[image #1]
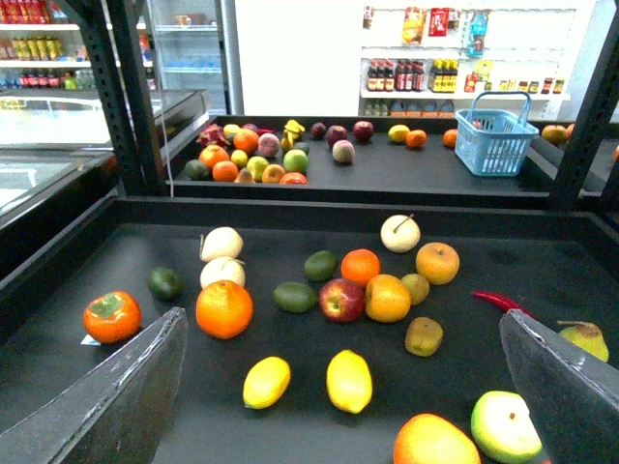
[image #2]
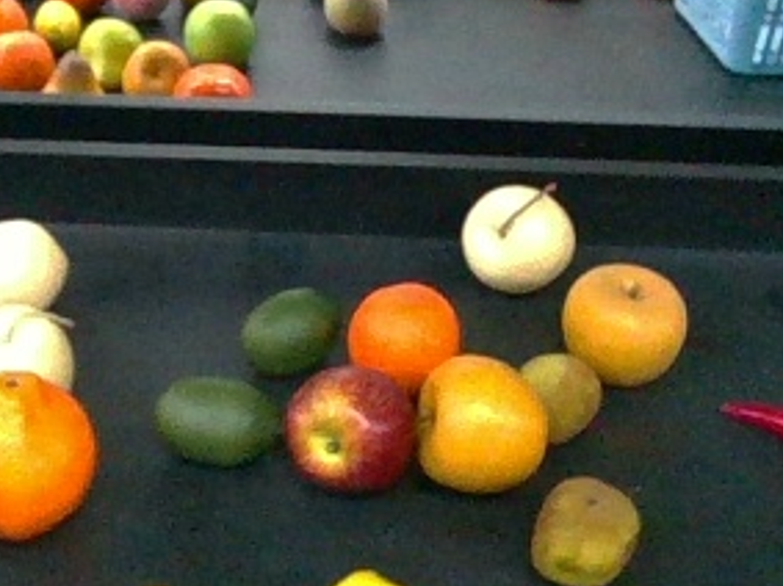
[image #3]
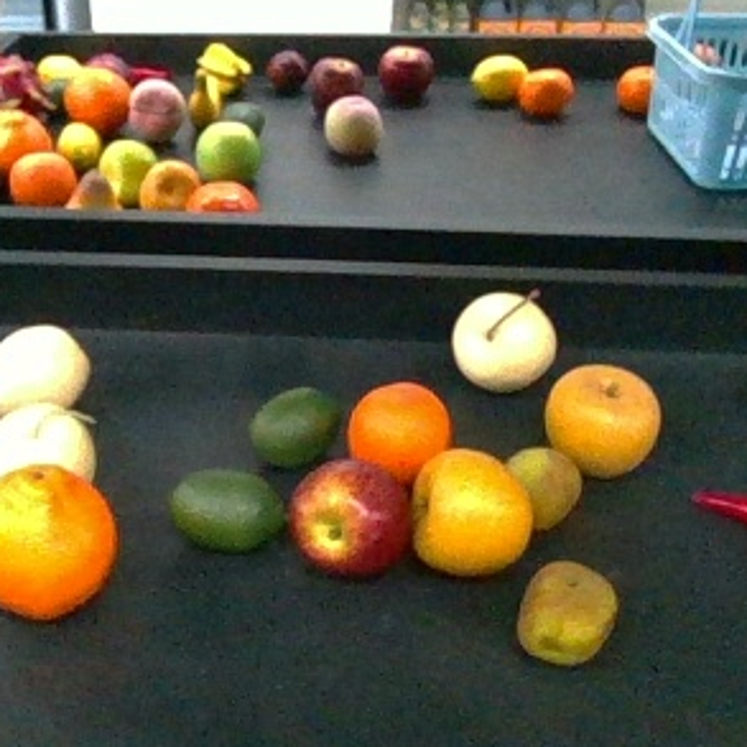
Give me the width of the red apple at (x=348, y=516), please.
8 cm
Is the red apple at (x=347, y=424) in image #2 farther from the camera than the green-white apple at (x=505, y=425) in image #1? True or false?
True
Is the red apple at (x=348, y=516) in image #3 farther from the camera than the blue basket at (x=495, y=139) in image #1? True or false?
False
